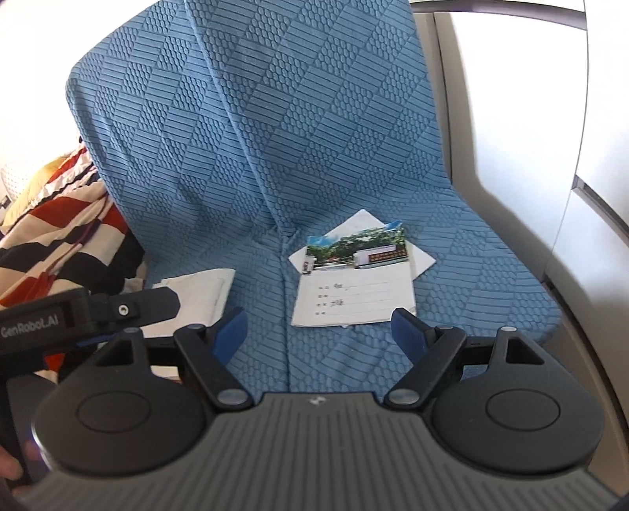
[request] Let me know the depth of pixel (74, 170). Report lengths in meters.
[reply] 0.943 m
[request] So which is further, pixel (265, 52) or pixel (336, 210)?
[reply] pixel (336, 210)
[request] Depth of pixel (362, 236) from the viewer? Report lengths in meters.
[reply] 0.500 m
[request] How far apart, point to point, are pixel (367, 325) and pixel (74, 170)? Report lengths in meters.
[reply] 1.386 m
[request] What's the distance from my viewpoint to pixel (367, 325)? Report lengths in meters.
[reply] 0.367 m
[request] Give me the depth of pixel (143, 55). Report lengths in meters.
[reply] 0.381 m
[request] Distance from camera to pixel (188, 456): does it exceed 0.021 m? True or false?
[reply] true
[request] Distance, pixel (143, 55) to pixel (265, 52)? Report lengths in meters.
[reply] 0.243 m
